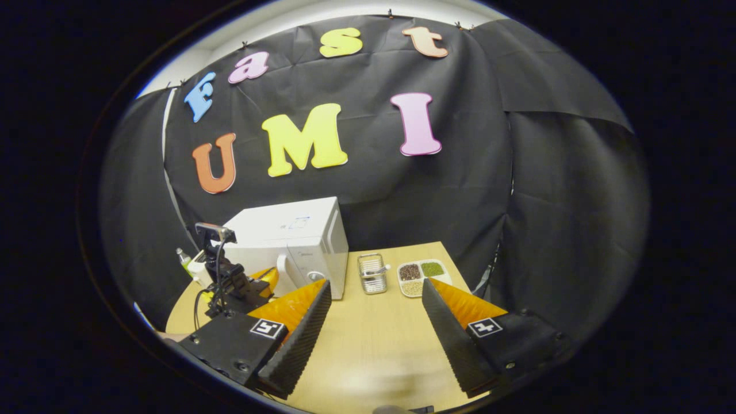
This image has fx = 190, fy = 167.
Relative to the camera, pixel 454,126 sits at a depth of 621 millimeters.
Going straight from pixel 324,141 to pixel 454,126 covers 539 millimeters.
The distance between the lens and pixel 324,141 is 665 millimeters.
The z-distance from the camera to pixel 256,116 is 593 millimeters.
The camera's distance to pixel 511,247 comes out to 738 millimeters.
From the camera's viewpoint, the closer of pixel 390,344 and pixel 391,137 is pixel 390,344.
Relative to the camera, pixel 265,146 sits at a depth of 648 millimeters.
